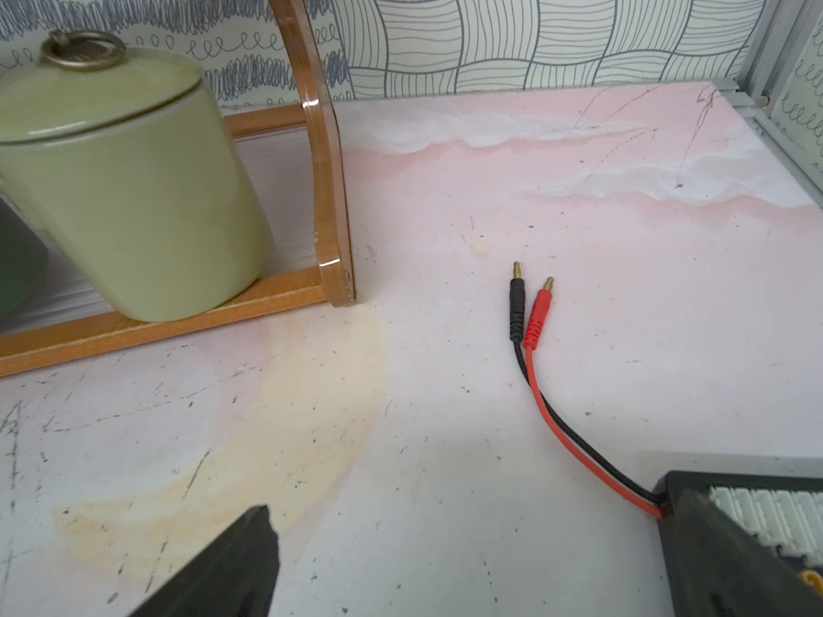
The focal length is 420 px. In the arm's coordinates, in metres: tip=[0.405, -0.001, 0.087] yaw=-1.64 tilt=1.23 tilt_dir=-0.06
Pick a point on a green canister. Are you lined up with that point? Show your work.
Green canister: at (101, 135)
Going straight down, the gripper lands at: (478, 591)
Offset right in the image ≈ -0.125 m
Offset up in the image ≈ 0.101 m
Image right, in the arm's axes = (cos(yaw), sin(yaw)) = (cos(-1.64), sin(-1.64)) = (-0.069, -0.998)
Image up, in the arm's axes = (-sin(yaw), cos(yaw)) = (0.998, -0.069)
Move = offset right × image right + offset up × image up = -0.125 × (-0.069, -0.998) + 0.101 × (0.998, -0.069) = (0.109, 0.118) m
Target = tip + move = (0.405, -0.001) + (0.109, 0.118) = (0.514, 0.117) m
Length of the move = √(0.109² + 0.118²) = 0.161 m
Lined up (within 0.02 m)? 0.161 ≥ 0.02, so no
